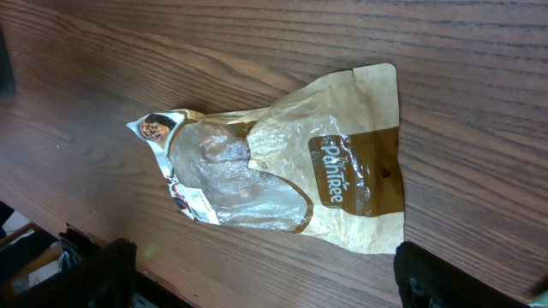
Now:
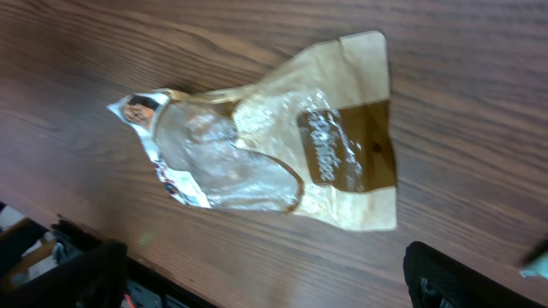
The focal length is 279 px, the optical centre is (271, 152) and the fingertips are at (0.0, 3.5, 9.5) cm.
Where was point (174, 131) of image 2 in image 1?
[188, 149]
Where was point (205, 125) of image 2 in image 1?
[220, 145]
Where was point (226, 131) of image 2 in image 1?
[240, 152]
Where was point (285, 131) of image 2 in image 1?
[297, 154]
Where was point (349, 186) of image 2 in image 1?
[358, 210]
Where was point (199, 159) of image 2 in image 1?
[212, 177]
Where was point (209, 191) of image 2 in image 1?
[219, 208]
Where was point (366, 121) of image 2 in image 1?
[377, 147]
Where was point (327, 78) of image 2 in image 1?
[339, 105]
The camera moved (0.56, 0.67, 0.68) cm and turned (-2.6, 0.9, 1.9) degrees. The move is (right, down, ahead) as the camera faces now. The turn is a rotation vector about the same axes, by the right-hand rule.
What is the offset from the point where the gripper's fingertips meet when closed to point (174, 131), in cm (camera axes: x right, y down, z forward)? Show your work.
Same point in image 1: (188, 149)
Lens distortion: small
With the camera's turn undone = (188, 149) rotated by (2.6, -0.9, -1.9) degrees = (183, 139)
Disparity in x = 183 - 174 = 9 px, too small to triangulate
Estimated depth ~ 22.7 cm
Right of the camera = (x - centre x) * depth / focal length = (174 - 271) * 22.7 / 279 = -7.9 cm
Down from the camera = (y - centre y) * depth / focal length = (131 - 152) * 22.7 / 279 = -1.7 cm
Offset = (right, down, depth) - fingertips = (-7.9, -1.7, 22.7) - (0.0, 3.5, 9.5) = (-7.9, -5.2, 13.2) cm
Would the fingertips close on that exact spot? no
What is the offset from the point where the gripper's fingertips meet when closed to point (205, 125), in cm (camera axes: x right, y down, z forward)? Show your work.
Same point in image 1: (220, 145)
Lens distortion: small, but the parallax is too slight for a reliable depth
Estimated depth ~ 21.4 cm
Right of the camera = (x - centre x) * depth / focal length = (205 - 271) * 21.4 / 279 = -5.1 cm
Down from the camera = (y - centre y) * depth / focal length = (125 - 152) * 21.4 / 279 = -2.1 cm
Offset = (right, down, depth) - fingertips = (-5.1, -2.1, 21.4) - (0.0, 3.5, 9.5) = (-5.1, -5.6, 11.9) cm
Would the fingertips close on that exact spot? no
